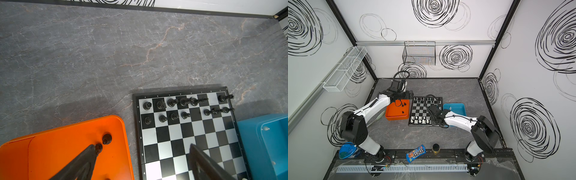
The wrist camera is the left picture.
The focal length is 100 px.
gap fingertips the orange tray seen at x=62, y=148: 20cm
